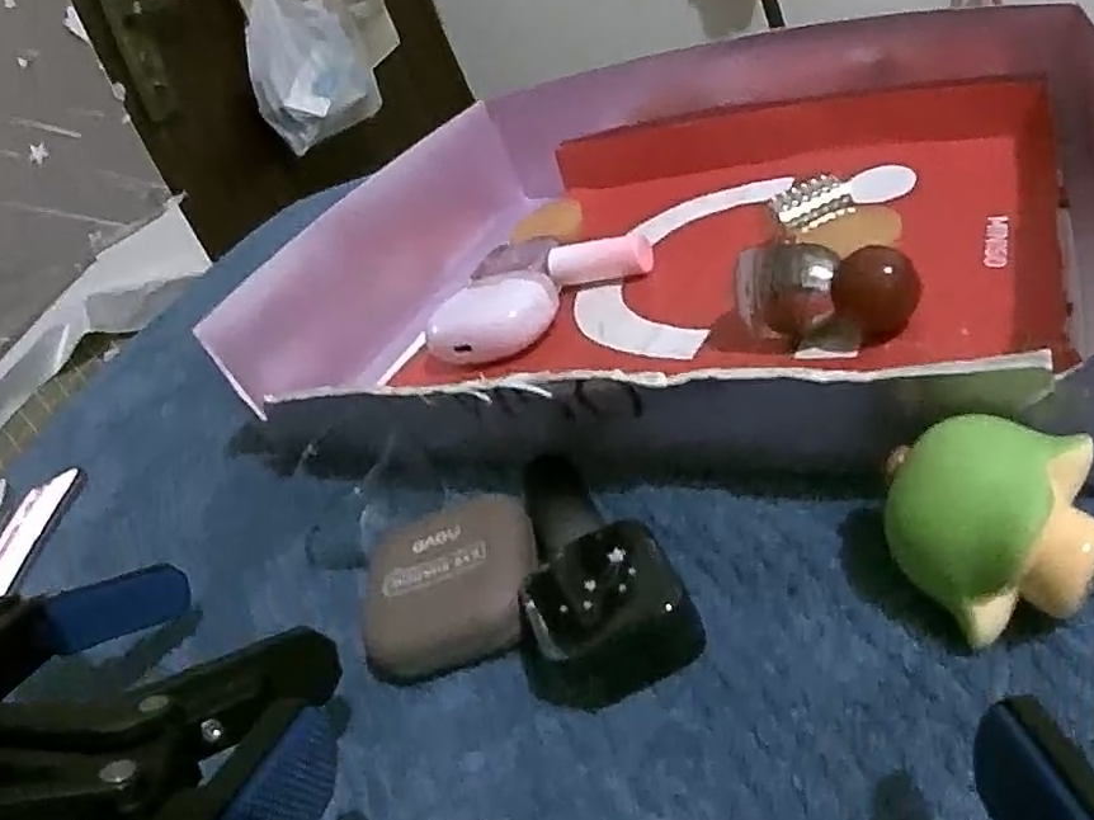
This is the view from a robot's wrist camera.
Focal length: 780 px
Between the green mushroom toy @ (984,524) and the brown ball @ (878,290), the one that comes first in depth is the green mushroom toy.
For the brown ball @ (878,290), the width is 2.6 cm.
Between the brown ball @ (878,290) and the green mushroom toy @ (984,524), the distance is 10.4 cm.
